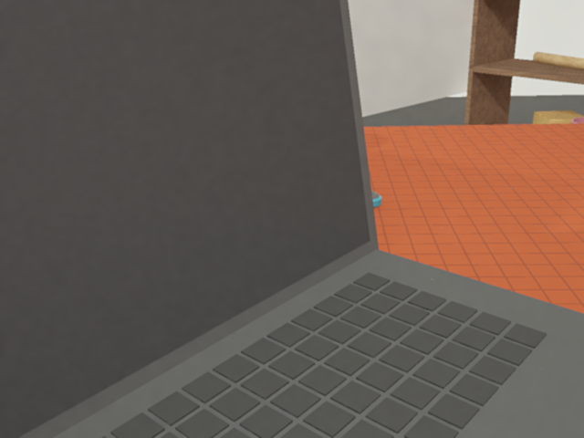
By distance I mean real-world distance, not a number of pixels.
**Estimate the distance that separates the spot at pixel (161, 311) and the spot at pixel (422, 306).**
Approximately 0.145 m.

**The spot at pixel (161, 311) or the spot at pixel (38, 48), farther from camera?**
The spot at pixel (161, 311), it's more distant.

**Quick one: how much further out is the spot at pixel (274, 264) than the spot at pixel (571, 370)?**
0.057 m, approximately.

